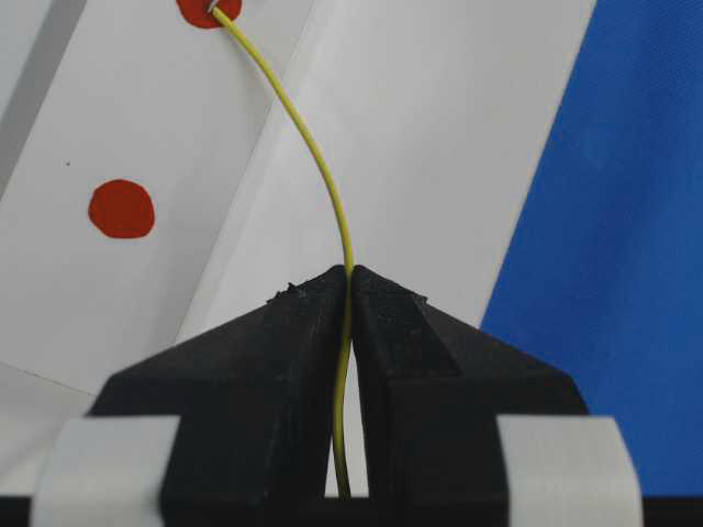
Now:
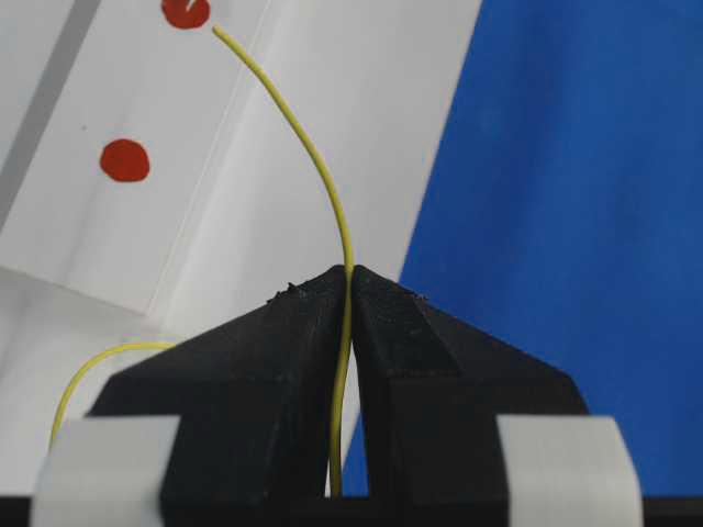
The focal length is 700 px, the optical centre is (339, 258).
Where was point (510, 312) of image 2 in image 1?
[600, 392]
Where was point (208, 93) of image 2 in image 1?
[235, 119]
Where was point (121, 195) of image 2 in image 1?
[116, 256]
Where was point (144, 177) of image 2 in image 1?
[147, 232]
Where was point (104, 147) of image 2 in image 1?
[95, 190]
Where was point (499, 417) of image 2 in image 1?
on the gripper
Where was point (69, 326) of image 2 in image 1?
[50, 411]
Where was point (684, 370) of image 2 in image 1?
out of view
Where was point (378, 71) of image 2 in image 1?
[459, 83]
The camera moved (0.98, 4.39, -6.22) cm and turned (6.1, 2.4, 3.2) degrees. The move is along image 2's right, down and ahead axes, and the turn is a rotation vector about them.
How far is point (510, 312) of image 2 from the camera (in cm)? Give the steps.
Same point in image 1: (600, 392)
Lens distortion: small
With the camera's turn undone = (600, 392) rotated by (-6.1, -2.4, -3.2) degrees = (582, 454)
Disparity in y = 454 - 312 = 142 px
Pixels from centre = 454 - 258 = 196 px
Depth = (focal length * move down - pixels from centre * move ahead) / disparity = (700 * 4.39 - 196 * (-6.22)) / 142 = (3073 - (-1219.12)) / 142 = 4292.12 / 142 = 30.2 cm
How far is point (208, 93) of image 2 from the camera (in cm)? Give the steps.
Same point in image 1: (235, 119)
Lens distortion: small
With the camera's turn undone = (235, 119) rotated by (-6.1, -2.4, -3.2) degrees = (201, 201)
Disparity in y = 201 - 93 = 108 px
Pixels from centre = 201 - 258 = -57 px
Depth = (focal length * move down - pixels from centre * move ahead) / disparity = (700 * 4.39 - (-57) * (-6.22)) / 108 = (3073 - 354.54) / 108 = 2718.46 / 108 = 25.2 cm
